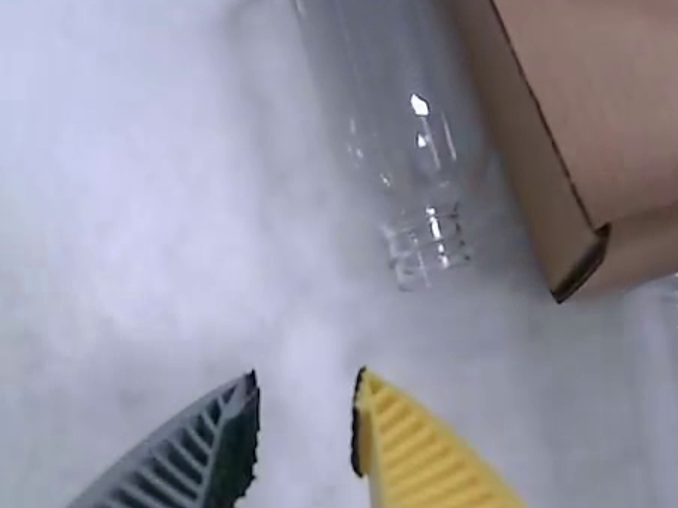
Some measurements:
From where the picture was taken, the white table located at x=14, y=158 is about 8.7 inches away.
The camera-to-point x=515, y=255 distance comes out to 7.2 inches.
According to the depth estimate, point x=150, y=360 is 7.5 inches from the camera.
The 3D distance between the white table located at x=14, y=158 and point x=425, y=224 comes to 5.3 inches.
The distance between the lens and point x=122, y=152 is 8.4 inches.
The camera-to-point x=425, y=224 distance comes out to 7.5 inches.
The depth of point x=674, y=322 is 6.7 inches.
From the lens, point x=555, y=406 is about 6.6 inches away.
